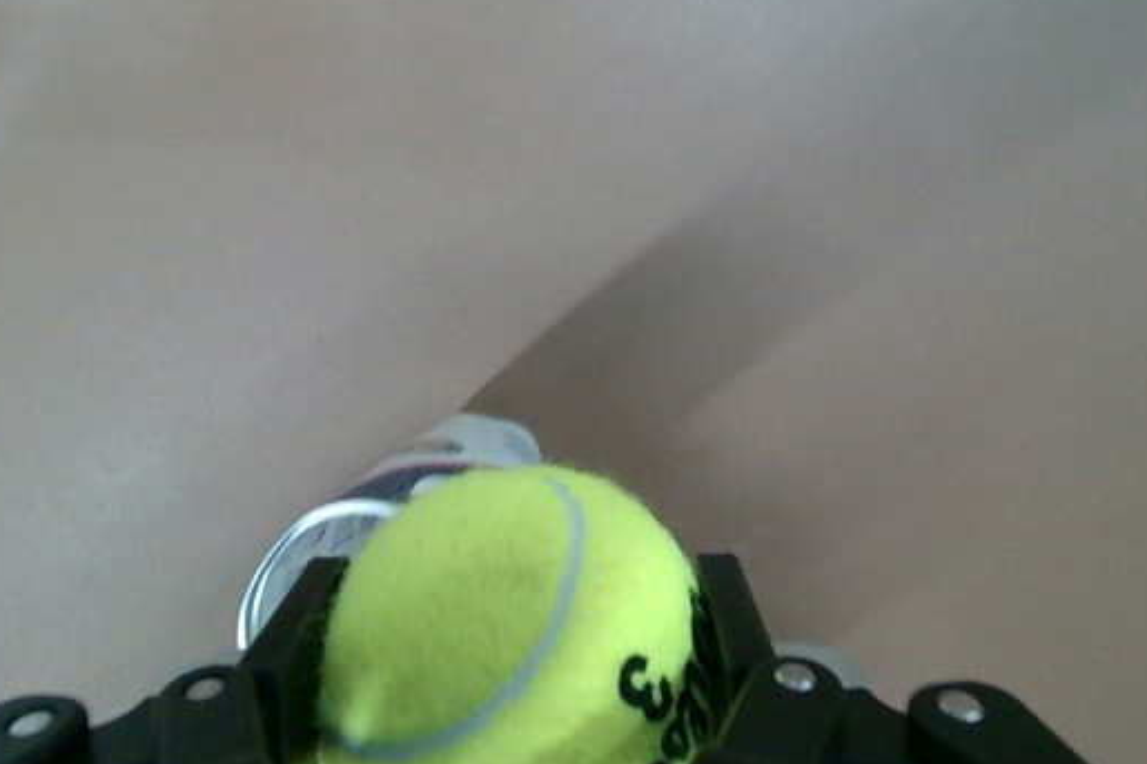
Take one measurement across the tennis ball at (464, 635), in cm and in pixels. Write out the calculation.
Real size: about 5.7 cm
Edge pixels: (328, 635), (709, 635)
Size in the image = 709 - 328 = 381 px
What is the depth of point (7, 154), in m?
0.438
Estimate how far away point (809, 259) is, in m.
0.432
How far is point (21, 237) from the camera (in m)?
0.444
